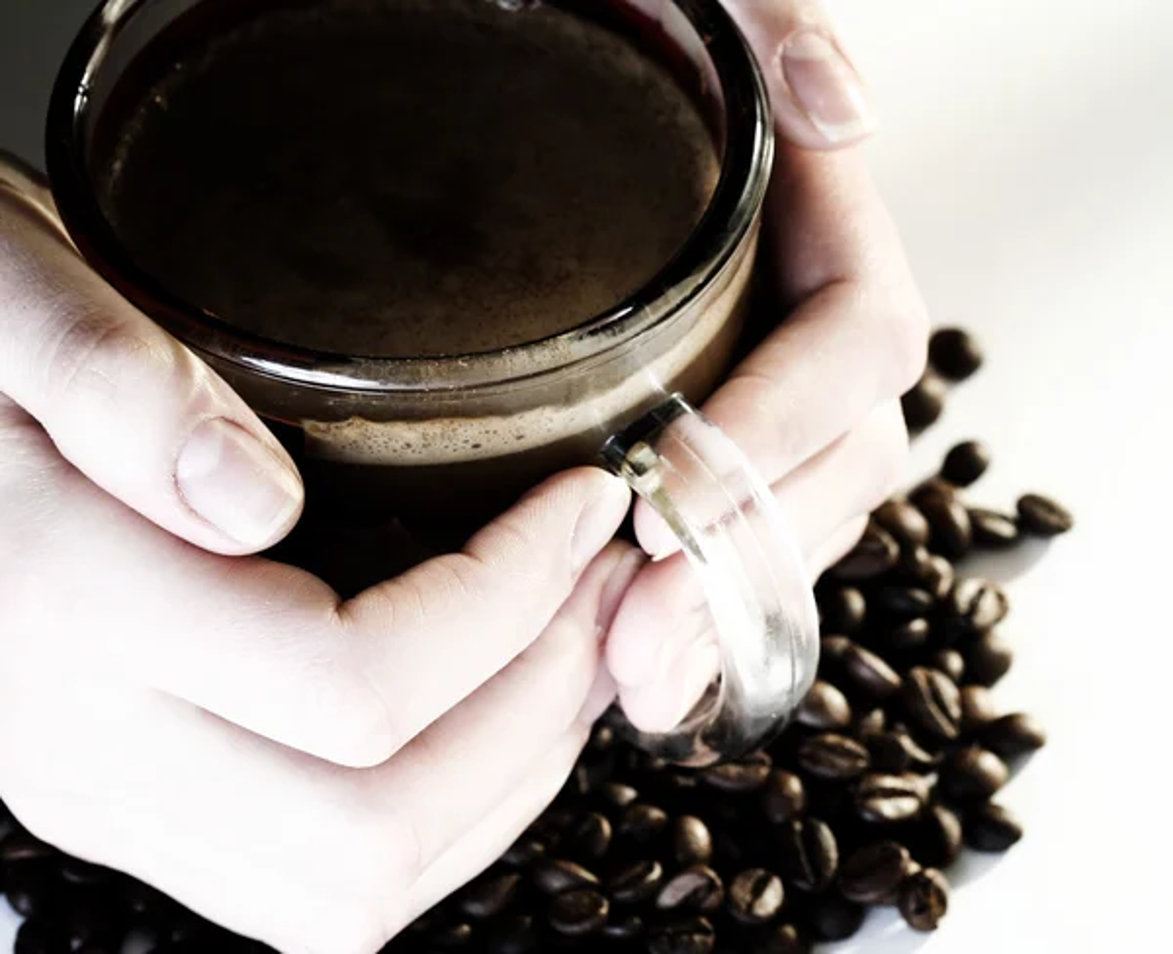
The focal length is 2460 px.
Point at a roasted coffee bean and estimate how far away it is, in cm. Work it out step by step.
Location: (874, 872)
Endpoints: (843, 896), (908, 851)
Size in pixels = sqrt((908 - 843)^2 + (896 - 851)^2) = 79 px
True size: about 1.1 cm
Depth = focal length * true size / size in pixels = 2460 * 1.1 / 79 = 34.3 cm
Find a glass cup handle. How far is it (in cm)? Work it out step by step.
Location: (728, 579)
Endpoints: (677, 395), (763, 743)
Size in pixels = sqrt((763 - 677)^2 + (743 - 395)^2) = 358 px
True size: about 4.2 cm
Depth = focal length * true size / size in pixels = 2460 * 4.2 / 358 = 28.9 cm
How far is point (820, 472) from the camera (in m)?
0.334
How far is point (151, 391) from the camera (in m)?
0.260
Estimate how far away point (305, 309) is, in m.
0.295
